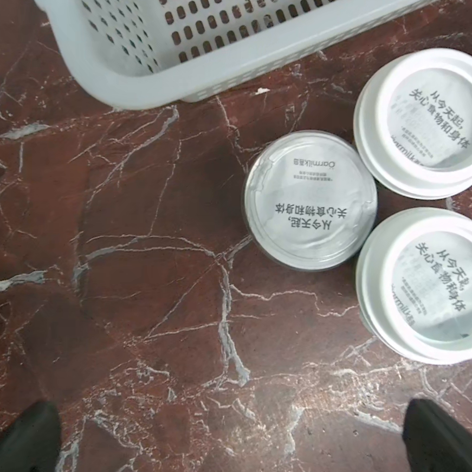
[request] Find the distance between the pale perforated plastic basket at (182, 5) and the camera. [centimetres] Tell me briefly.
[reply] Maybe 27.1cm.
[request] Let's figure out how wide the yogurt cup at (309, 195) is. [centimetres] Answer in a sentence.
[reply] It's about 6.9cm across.
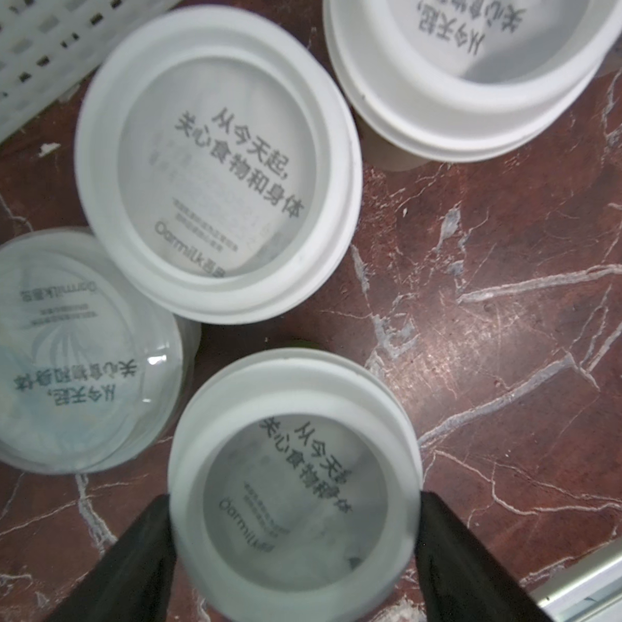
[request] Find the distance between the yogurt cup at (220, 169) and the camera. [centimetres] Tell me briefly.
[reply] Maybe 9.0cm.
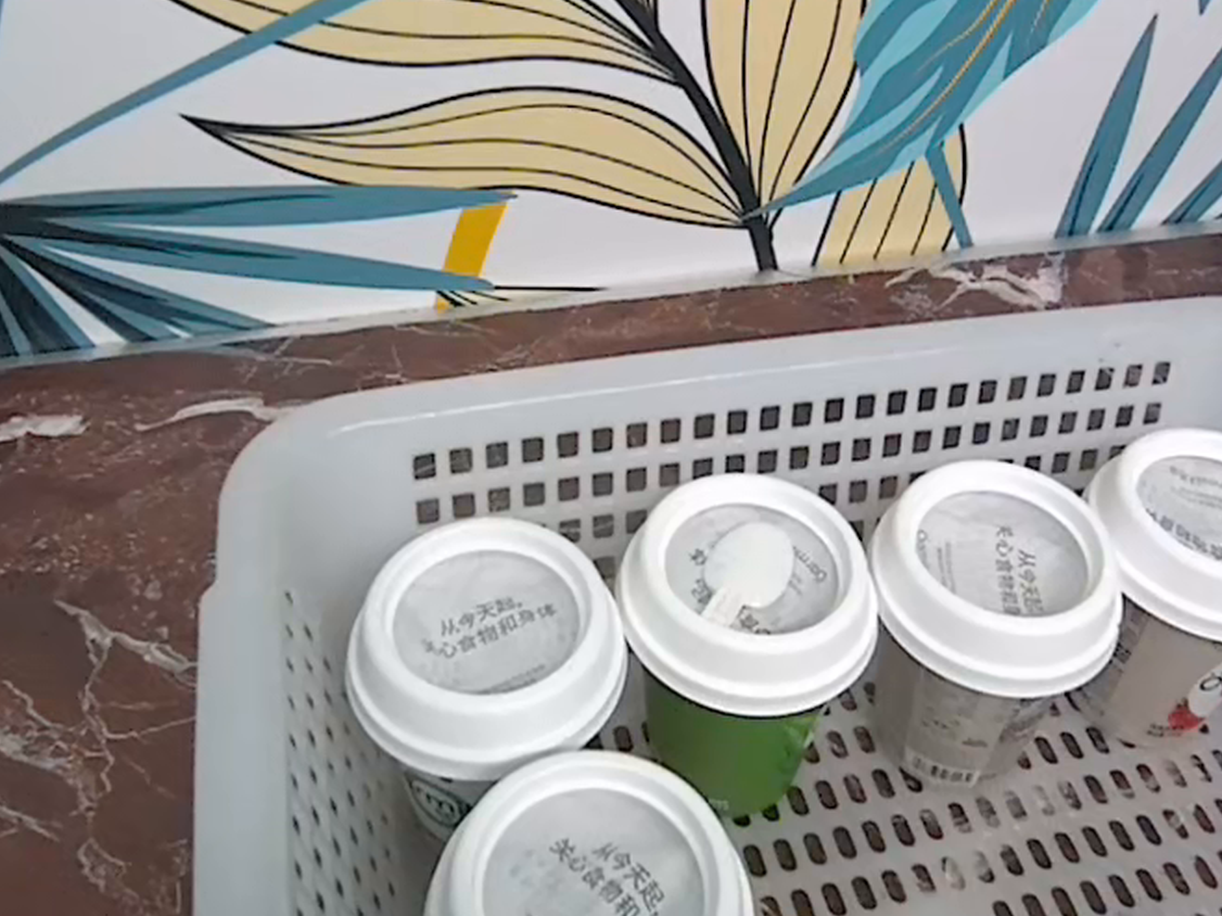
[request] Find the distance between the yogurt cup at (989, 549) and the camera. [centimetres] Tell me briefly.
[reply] Maybe 36.5cm.
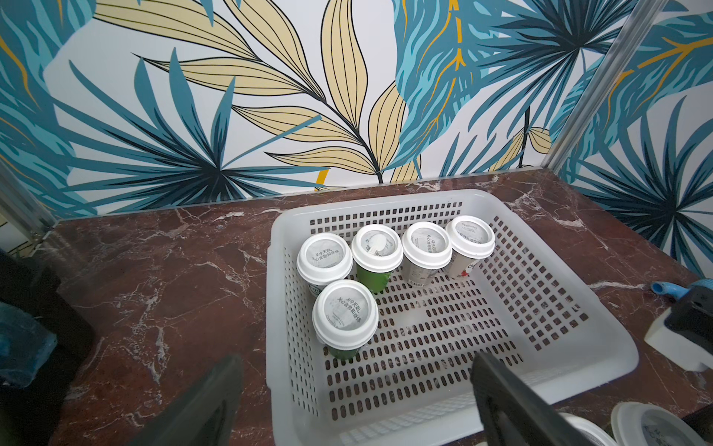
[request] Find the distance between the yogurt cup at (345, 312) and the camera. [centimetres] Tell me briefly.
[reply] Maybe 27.5cm.
